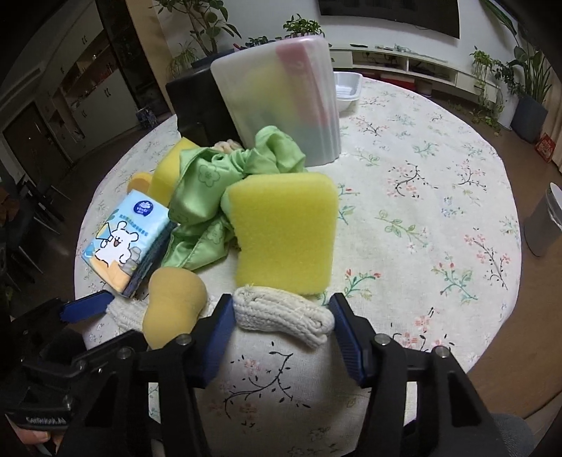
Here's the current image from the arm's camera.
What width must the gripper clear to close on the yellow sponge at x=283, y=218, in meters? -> Around 0.049 meters.
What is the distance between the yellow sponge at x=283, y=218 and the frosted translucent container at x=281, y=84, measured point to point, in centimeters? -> Around 12.0 centimeters.
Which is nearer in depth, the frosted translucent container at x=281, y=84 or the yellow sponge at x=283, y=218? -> The yellow sponge.
